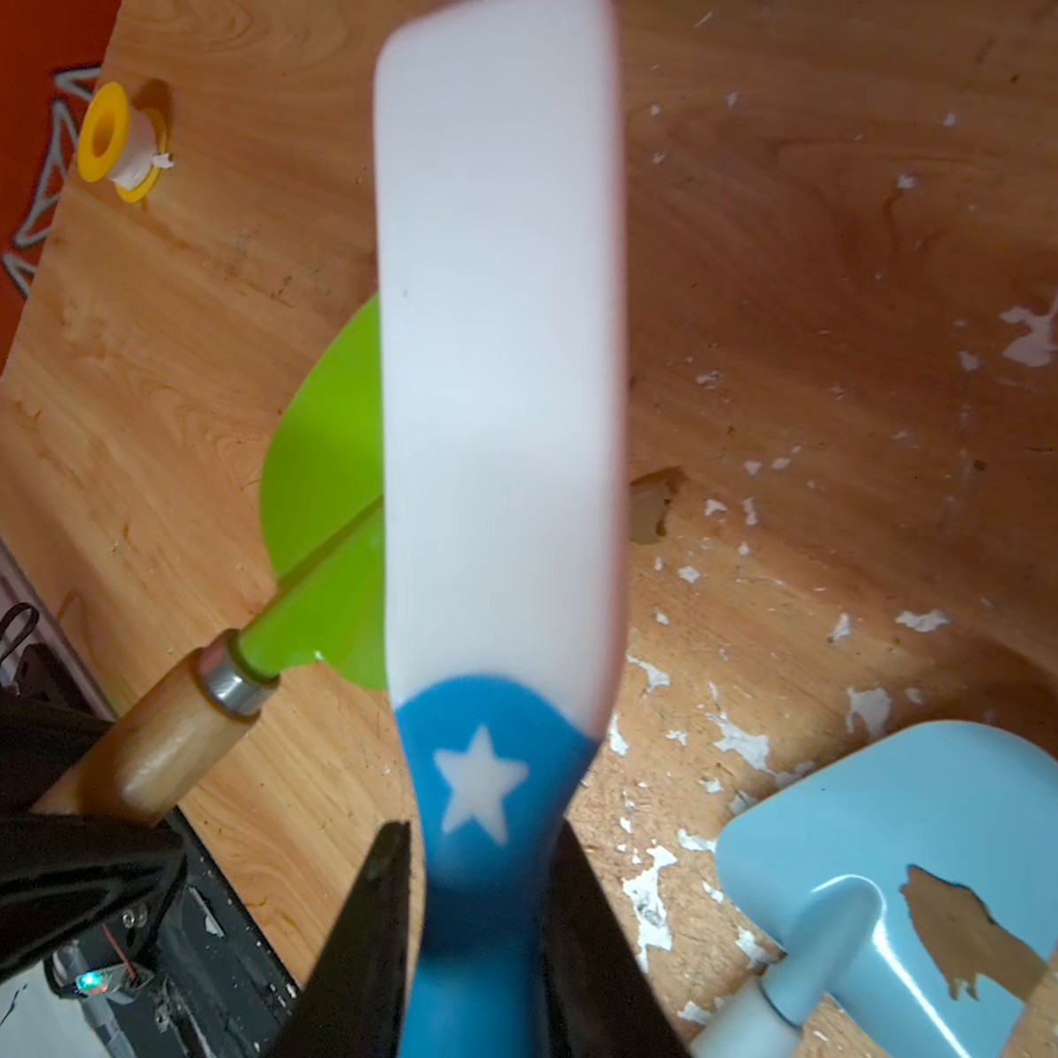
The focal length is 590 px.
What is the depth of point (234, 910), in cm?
30.1
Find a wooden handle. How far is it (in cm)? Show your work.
Pixel: (168, 740)
Edges: (116, 723), (185, 793)
Size in the image = √((185 - 116)² + (793 - 723)²) = 98 px
Actual size ≈ 2.1 cm
Depth = focal length × actual size / size in the image = 590 × 2.1 / 98 = 12.6 cm
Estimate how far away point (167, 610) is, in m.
0.344
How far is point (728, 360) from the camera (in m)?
0.201
